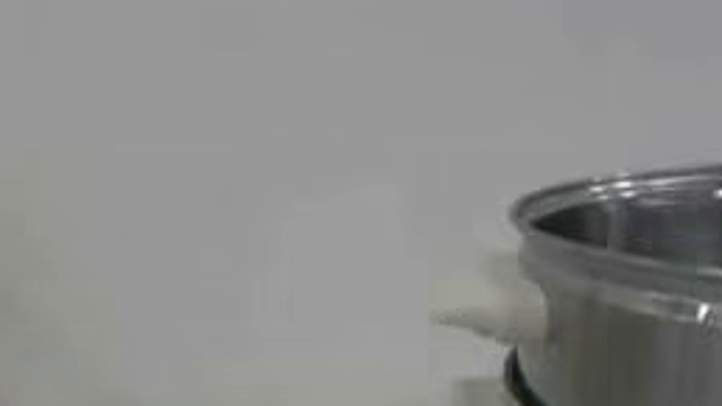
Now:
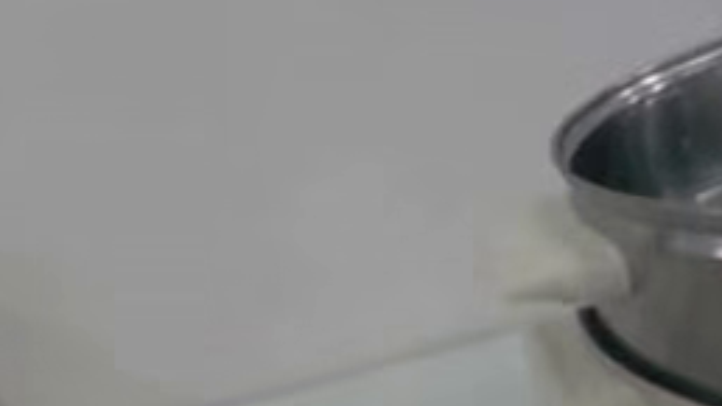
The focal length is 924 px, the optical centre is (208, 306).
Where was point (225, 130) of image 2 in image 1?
[238, 153]
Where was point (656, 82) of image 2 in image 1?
[627, 188]
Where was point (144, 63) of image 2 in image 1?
[180, 71]
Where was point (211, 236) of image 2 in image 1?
[199, 249]
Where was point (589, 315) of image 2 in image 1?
[515, 367]
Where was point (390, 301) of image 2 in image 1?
[350, 356]
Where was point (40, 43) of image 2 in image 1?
[90, 27]
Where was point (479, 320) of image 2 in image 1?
[430, 398]
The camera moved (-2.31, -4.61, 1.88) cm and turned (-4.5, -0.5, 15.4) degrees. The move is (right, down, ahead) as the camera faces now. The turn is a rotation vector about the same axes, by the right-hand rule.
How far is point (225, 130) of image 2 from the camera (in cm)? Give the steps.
Match in image 1: (238, 153)
Lens distortion: small
Without the rotation = (238, 153) rotated by (4.5, 0.5, -15.4) degrees = (194, 75)
Parallax in y = 75 - 130 = -55 px
Pixels from centre = 75 - 306 = -231 px
Depth = (focal length · move down - pixels from centre · move ahead) / parallax = (924 · (-4.61) - (-231) · 1.88) / (-55) = (-4259.64 - (-434.28)) / (-55) = -3825.36 / (-55) = 69.6 cm
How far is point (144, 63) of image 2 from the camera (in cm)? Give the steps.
Match in image 1: (180, 71)
Lens distortion: small
Without the rotation = (180, 71) rotated by (4.5, 0.5, -15.4) degrees = (115, 8)
Parallax in y = 8 - 63 = -55 px
Pixels from centre = 8 - 306 = -298 px
Depth = (focal length · move down - pixels from centre · move ahead) / parallax = (924 · (-4.61) - (-298) · 1.88) / (-55) = (-4259.64 - (-560.24)) / (-55) = -3699.4 / (-55) = 67.3 cm
